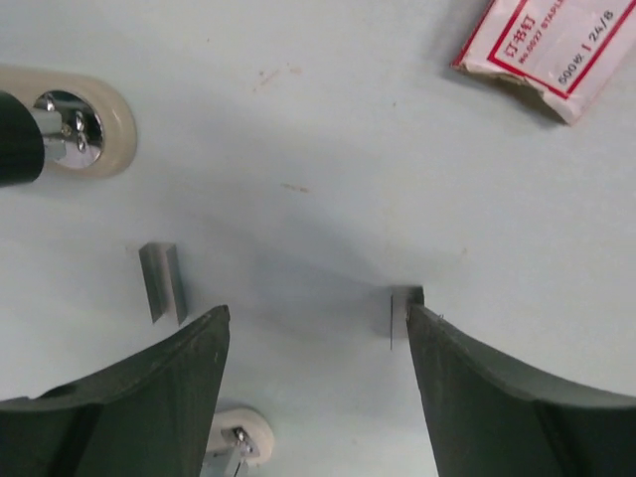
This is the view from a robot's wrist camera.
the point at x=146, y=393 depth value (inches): 3.3
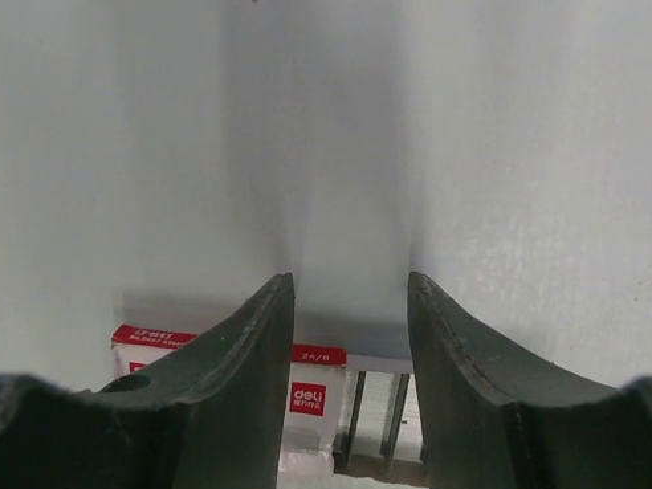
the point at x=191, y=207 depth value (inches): 5.8
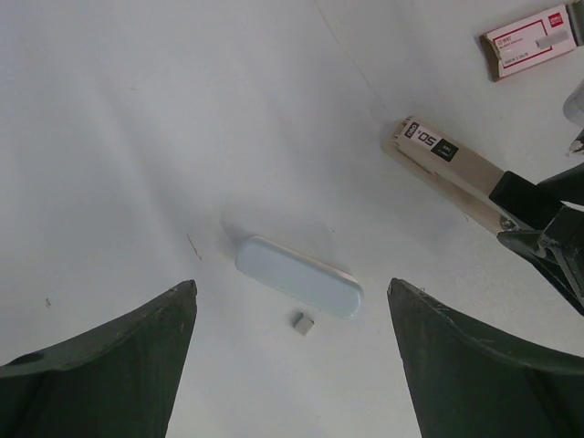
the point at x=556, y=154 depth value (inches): 12.3
